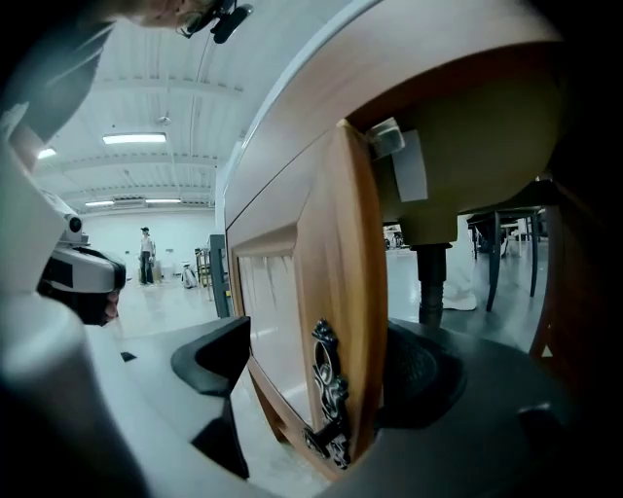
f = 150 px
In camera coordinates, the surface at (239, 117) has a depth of one hundred sixty-four centimetres.
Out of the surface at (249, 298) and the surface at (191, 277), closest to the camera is the surface at (249, 298).
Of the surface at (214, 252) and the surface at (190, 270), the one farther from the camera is the surface at (190, 270).
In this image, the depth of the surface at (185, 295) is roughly two hundred one centimetres.
